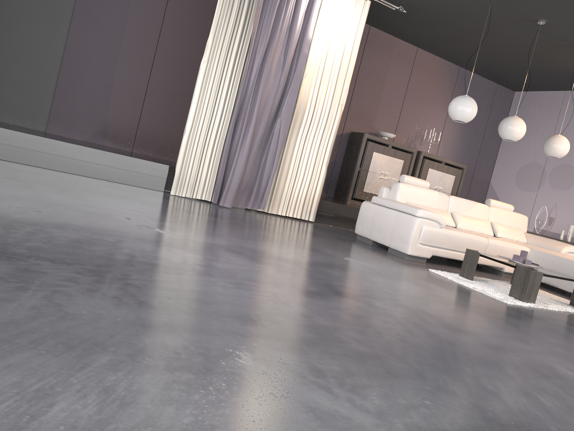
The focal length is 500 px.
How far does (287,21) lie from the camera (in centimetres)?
555

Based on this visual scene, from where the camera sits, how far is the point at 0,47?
5.47 metres

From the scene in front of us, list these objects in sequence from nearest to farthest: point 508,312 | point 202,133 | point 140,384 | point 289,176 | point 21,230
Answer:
1. point 140,384
2. point 21,230
3. point 508,312
4. point 202,133
5. point 289,176

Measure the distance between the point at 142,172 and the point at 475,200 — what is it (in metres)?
6.40

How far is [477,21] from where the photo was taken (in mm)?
6325

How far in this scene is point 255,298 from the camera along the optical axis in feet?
7.39

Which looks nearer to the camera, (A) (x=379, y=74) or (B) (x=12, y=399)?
(B) (x=12, y=399)

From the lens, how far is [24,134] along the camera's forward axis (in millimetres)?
4802

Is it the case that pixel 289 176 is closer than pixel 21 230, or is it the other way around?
pixel 21 230

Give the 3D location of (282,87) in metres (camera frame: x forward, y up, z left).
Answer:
(5.66, 1.18, 0.05)

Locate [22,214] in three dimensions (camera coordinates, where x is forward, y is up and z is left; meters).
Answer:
(2.74, -0.13, 1.46)

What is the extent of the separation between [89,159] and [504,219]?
5.09 m

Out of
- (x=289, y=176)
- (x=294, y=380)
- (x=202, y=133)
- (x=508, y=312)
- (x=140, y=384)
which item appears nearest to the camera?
(x=140, y=384)

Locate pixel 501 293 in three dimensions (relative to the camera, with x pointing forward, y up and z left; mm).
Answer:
(4223, -874, -1828)

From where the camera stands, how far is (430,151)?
28.0ft

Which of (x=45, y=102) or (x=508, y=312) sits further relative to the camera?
(x=45, y=102)

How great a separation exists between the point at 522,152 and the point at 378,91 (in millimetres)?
3062

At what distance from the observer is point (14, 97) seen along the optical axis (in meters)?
5.60

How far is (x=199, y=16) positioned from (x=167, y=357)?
571cm

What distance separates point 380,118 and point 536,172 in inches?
118

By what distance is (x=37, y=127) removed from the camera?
18.9 feet

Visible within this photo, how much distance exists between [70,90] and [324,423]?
5.56m

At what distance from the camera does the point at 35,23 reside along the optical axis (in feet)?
18.3
